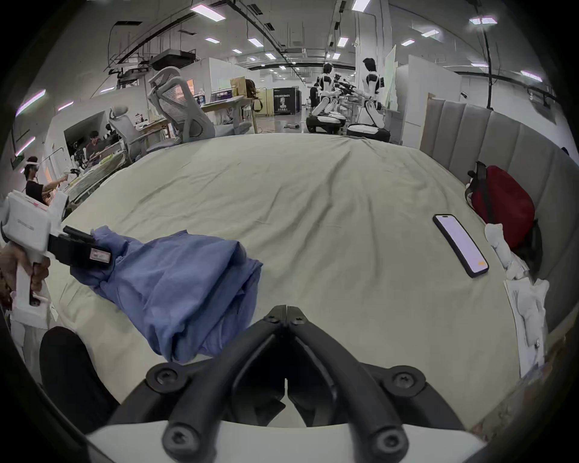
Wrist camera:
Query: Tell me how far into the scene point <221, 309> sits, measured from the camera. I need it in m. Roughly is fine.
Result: It's about 0.14 m away.
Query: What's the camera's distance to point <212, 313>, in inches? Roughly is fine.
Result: I'd estimate 5 in.
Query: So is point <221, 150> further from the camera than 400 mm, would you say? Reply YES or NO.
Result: YES.
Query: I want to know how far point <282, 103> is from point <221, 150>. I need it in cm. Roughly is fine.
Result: Estimated: 713 cm.
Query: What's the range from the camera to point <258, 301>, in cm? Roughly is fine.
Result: 18 cm, roughly.
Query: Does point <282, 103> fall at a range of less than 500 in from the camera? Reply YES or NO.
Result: YES.
